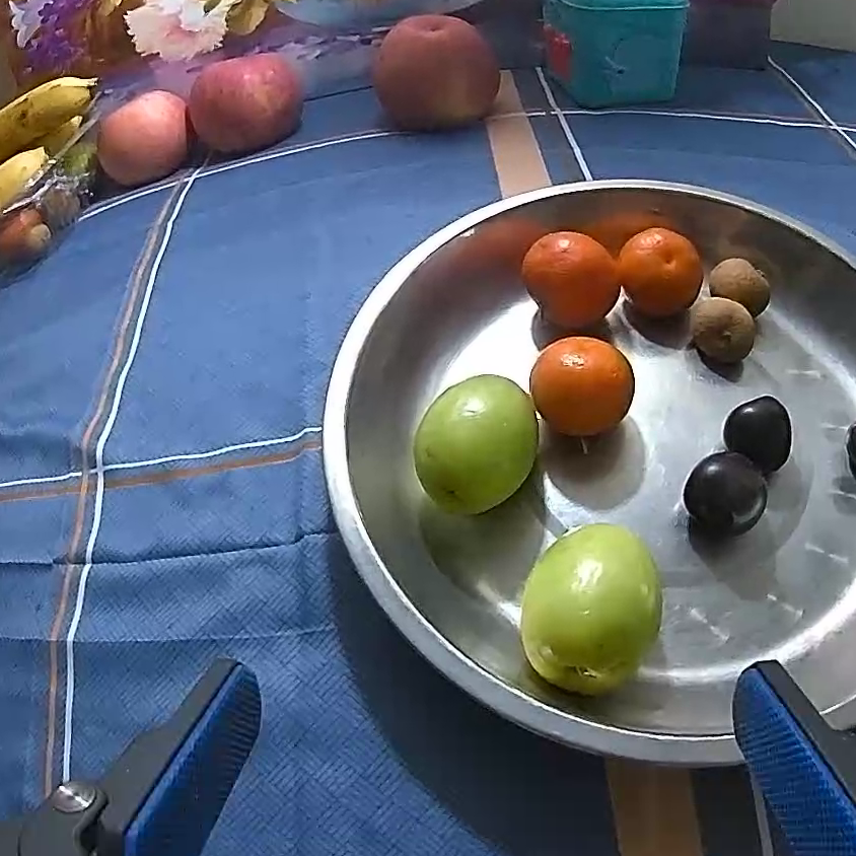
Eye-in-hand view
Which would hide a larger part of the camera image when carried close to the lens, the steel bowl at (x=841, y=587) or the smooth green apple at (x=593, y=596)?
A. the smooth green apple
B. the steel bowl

B

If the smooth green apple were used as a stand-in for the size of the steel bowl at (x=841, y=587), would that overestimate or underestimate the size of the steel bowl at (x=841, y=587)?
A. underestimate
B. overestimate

A

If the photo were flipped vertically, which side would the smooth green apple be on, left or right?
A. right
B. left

A

